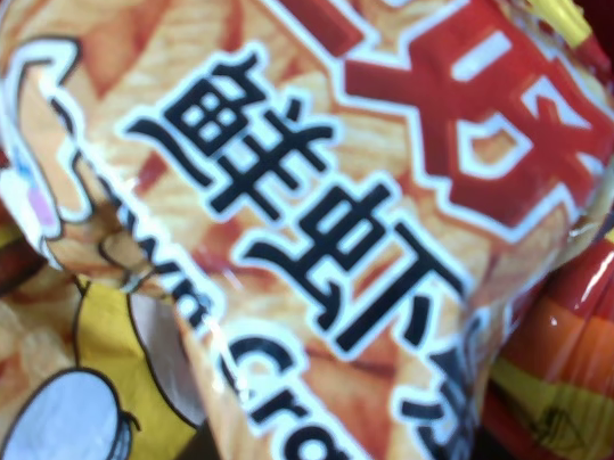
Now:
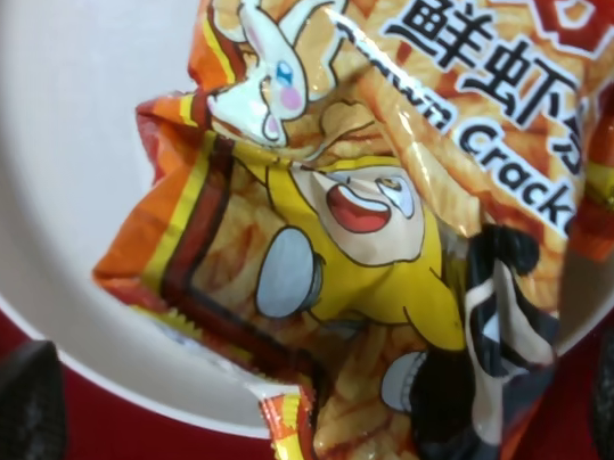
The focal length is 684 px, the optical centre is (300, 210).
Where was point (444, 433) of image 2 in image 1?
out of view
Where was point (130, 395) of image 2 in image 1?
out of view
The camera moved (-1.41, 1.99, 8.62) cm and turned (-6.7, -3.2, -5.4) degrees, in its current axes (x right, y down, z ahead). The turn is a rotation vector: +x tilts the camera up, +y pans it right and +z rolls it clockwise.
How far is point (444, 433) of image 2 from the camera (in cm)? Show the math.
In image 1: out of view, so can't triangulate
Estimated depth ≈ 15.4 cm
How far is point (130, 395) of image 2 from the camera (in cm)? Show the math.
In image 1: out of view, so can't triangulate
Estimated depth ≈ 21.6 cm
